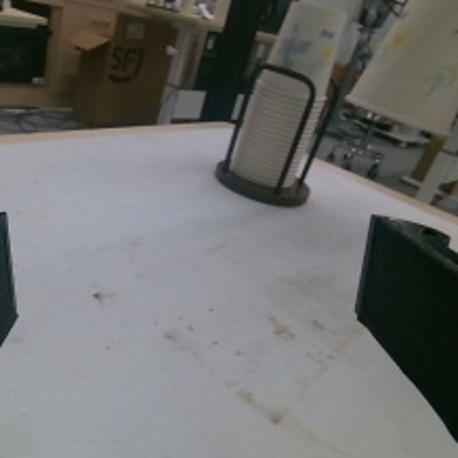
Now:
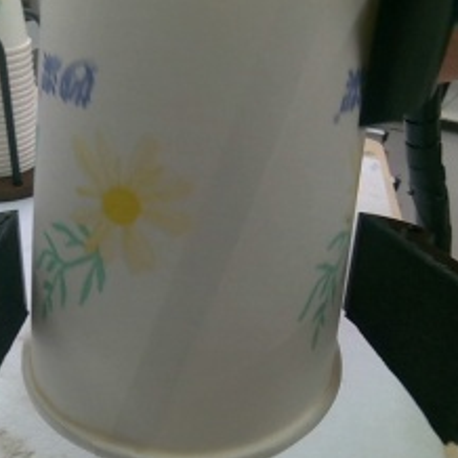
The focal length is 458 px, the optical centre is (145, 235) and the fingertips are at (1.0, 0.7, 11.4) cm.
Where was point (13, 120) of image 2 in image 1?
[296, 148]
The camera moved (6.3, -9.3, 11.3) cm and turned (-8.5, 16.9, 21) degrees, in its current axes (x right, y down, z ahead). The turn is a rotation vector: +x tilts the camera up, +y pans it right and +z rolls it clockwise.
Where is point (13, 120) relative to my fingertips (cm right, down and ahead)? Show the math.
In image 1: (296, 148)
Lens distortion: small
Without the rotation = (296, 148) rotated by (8.5, -16.9, -21) degrees = (109, 56)
Disparity in x = 109 - 13 = 96 px
Pixels from centre = 109 - 145 = -36 px
Depth = (focal length * move right - pixels from centre * move ahead) / disparity = (458 * 6.3 - (-36) * 11.3) / 96 = (2885.4 - (-406.8)) / 96 = 3292.2 / 96 = 34.3 cm
Right of the camera = (x - centre x) * depth / focal length = (13 - 145) * 34.3 / 458 = -9.9 cm
Down from the camera = (y - centre y) * depth / focal length = (120 - 235) * 34.3 / 458 = -8.6 cm
From the fingertips = (right, down, depth) - fingertips = (-9.9, -8.6, 34.3) - (1.0, 0.7, 11.4) = (-10.9, -9.3, 22.9) cm
Between the fingers? no
